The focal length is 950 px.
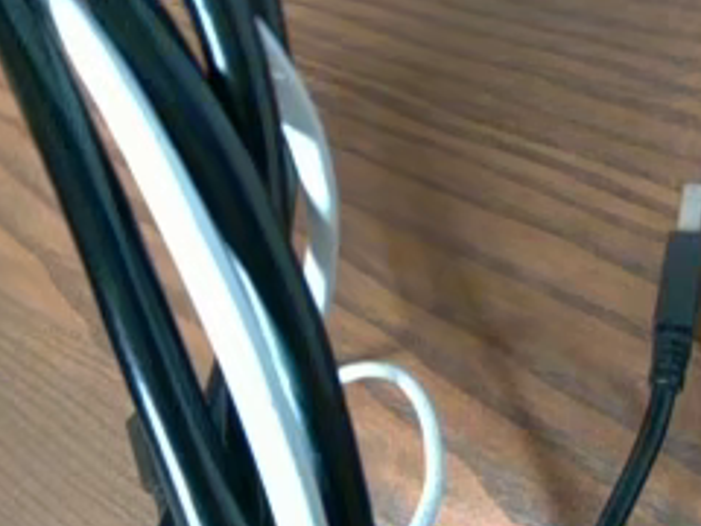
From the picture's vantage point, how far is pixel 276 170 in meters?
0.08

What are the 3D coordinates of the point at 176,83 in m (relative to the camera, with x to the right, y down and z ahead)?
(-0.015, -0.015, 0.079)

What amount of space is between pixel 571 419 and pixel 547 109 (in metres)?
0.07

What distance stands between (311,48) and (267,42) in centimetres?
18.0

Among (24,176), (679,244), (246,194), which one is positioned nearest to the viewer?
(246,194)

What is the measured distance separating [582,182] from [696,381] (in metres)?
0.05

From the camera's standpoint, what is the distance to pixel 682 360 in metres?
0.18

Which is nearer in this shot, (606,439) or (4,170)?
(606,439)

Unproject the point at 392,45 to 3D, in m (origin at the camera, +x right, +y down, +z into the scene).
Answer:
(0.010, -0.056, 0.248)

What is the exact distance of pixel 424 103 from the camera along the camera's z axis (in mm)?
239

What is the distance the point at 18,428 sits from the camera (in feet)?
0.89

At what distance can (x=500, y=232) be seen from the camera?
22.0 centimetres

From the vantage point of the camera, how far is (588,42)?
22.4cm

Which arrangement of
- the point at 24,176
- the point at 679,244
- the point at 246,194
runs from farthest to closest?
the point at 24,176, the point at 679,244, the point at 246,194

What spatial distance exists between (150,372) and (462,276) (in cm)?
14.9

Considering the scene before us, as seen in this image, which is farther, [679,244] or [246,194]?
[679,244]

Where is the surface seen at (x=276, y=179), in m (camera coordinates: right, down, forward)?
(-0.007, -0.007, 0.084)

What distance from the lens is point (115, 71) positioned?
3.08 inches

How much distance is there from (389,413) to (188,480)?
0.475 ft

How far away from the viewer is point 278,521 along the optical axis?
0.08 meters

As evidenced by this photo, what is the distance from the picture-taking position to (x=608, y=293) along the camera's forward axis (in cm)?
20.5
